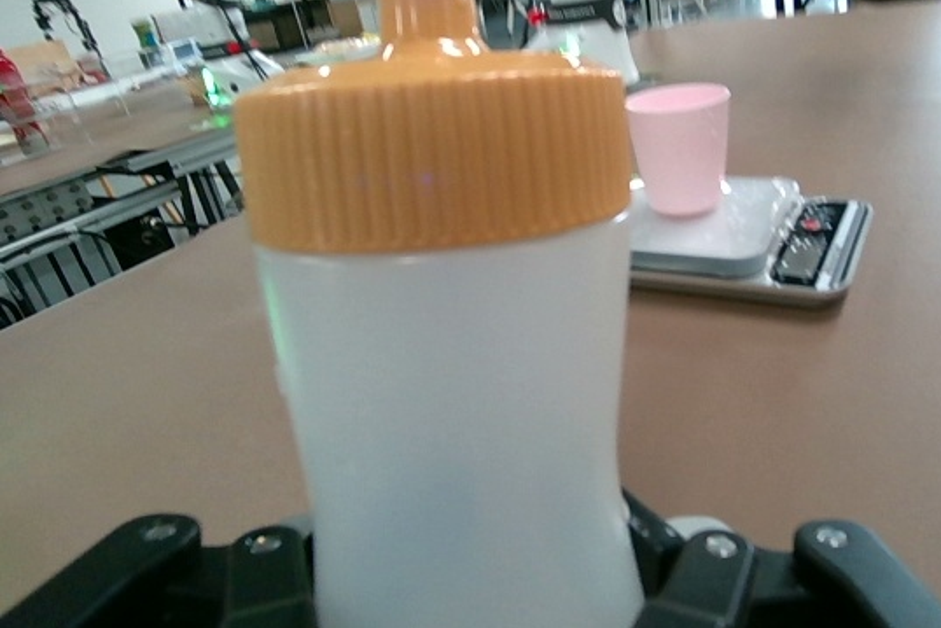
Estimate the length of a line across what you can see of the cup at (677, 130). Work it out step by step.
True size ≈ 10.2 cm
Endpoints: (677, 84), (677, 216)
Size in pixels = 216 - 84 = 132 px
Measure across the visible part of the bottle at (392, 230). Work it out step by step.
True size ≈ 4.4 cm
Endpoints: (252, 234), (624, 225)
Size in pixels = √((624 - 252)² + (234 - 225)²) = 372 px
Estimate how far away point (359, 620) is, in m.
0.090
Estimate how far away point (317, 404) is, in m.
0.079
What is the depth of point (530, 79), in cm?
7.3
